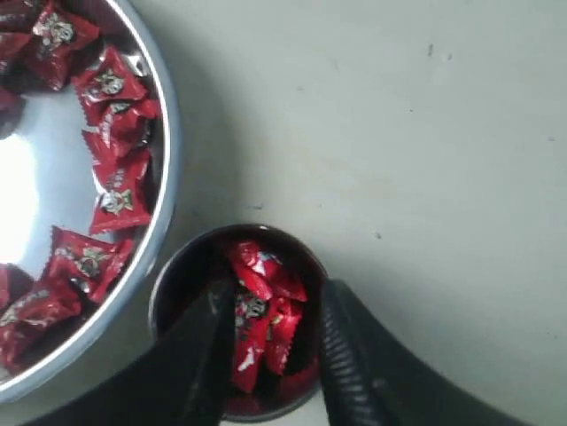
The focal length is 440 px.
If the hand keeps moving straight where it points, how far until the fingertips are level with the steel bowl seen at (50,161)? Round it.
12 cm.
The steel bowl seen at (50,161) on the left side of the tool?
Yes.
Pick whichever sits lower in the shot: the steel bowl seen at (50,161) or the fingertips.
The fingertips.
